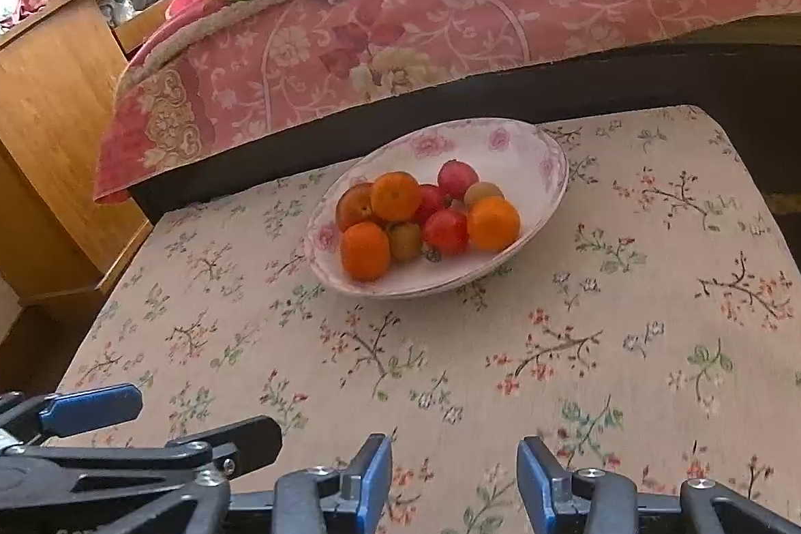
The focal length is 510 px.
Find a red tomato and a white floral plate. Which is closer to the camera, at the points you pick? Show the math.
Red tomato: at (446, 230), depth ~ 29.9 cm
White floral plate: at (517, 156), depth ~ 34.4 cm
Depths: 29.9 < 34.4
Answer: red tomato
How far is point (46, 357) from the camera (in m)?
0.958
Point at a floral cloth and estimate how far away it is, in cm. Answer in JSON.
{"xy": [654, 334], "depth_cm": 24.2}
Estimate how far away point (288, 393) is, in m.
0.294
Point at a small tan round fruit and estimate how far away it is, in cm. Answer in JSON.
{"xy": [483, 189], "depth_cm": 31.5}
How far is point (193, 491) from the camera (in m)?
0.081
